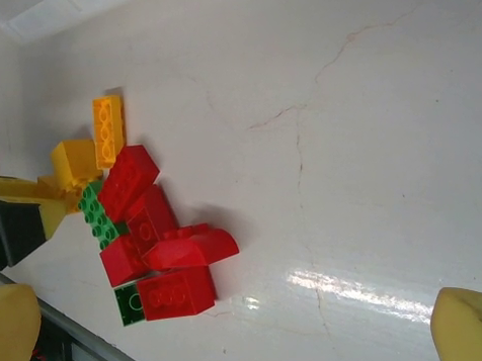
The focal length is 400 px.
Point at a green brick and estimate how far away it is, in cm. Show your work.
Position in the image: (127, 295)
Edge pixels: (124, 285), (134, 322)
Span in the image = √((134 - 124)² + (322 - 285)²) = 38 px
Real span ≈ 3.1 cm
Depth = focal length · real span / span in the image = 400 · 3.1 / 38 = 32.6 cm
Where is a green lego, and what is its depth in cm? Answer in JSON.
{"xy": [106, 232], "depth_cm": 34.5}
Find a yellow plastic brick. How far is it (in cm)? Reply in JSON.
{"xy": [108, 107], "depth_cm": 34.6}
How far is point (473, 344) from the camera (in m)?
0.079
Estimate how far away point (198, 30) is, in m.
0.278
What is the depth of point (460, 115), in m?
0.174
